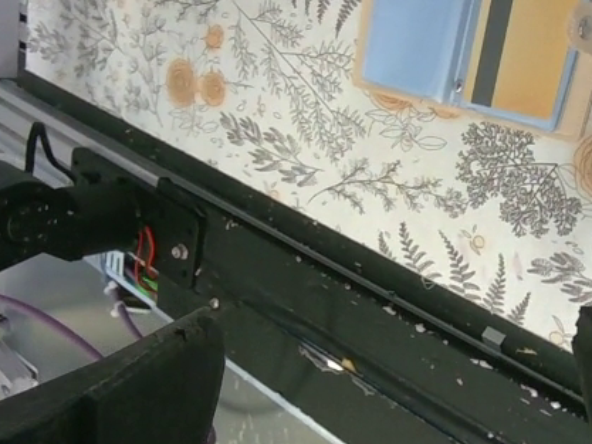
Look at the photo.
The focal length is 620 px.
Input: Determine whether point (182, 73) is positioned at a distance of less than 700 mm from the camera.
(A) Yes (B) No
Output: (A) Yes
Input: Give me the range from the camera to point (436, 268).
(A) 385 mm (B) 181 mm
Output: (A) 385 mm
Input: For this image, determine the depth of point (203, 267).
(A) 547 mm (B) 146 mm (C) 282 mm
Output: (A) 547 mm
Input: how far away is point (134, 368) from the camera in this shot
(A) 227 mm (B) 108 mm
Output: (B) 108 mm
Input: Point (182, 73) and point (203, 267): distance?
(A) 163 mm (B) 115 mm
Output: (A) 163 mm
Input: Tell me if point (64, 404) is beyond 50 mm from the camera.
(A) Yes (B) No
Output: (A) Yes
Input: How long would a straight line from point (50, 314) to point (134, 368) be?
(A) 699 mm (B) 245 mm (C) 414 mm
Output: (A) 699 mm
